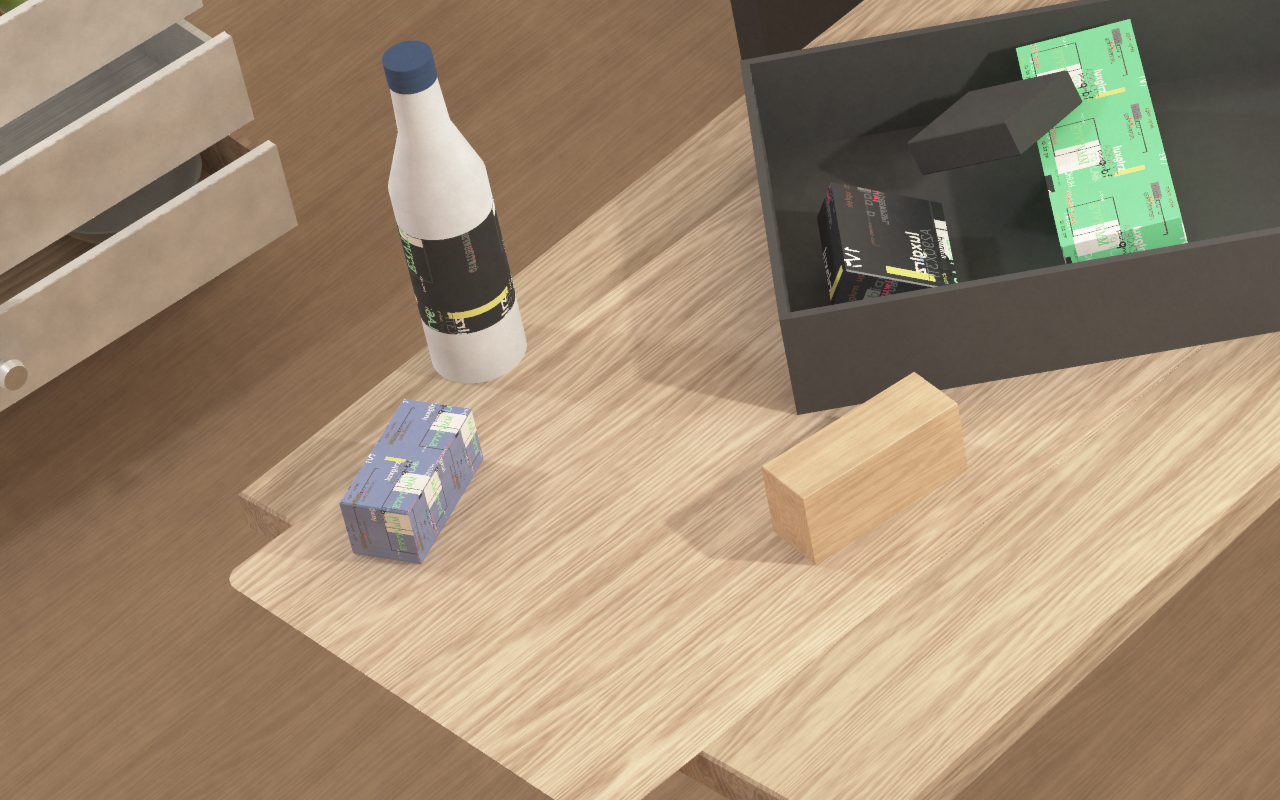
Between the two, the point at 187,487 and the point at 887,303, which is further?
the point at 187,487

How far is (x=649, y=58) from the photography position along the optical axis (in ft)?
15.20

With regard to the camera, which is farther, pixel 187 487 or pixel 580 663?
pixel 187 487

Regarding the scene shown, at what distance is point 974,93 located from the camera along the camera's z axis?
9.778ft

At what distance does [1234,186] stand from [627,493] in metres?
0.43

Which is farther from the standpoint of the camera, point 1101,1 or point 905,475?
point 1101,1

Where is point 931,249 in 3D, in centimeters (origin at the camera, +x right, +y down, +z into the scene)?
(17.7, -9.2, 291.4)

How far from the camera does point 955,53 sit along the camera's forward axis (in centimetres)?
302.3

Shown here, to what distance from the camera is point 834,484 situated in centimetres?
274.6

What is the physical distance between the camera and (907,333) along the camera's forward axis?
9.308ft

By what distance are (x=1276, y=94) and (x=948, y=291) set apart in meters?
0.33

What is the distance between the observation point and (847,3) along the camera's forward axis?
453.2cm

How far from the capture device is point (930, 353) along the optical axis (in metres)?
2.85

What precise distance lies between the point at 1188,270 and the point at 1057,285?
0.08 meters

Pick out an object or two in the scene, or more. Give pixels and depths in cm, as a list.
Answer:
- bottle (449, 229): 286.5 cm

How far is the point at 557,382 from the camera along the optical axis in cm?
293.1

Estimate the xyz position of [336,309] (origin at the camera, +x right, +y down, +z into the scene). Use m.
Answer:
(-0.280, -0.084, 4.422)

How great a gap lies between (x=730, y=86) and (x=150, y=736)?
0.94 metres
